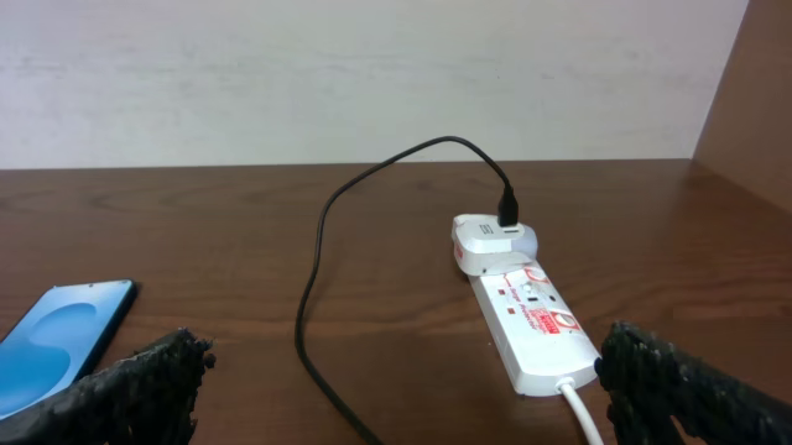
> Approach-axis distance from fingertips to the phone, please.
1. 15 cm 2. 9 cm
1
> Which way is the phone, left or right of the gripper jaws?
1. left 2. right
1
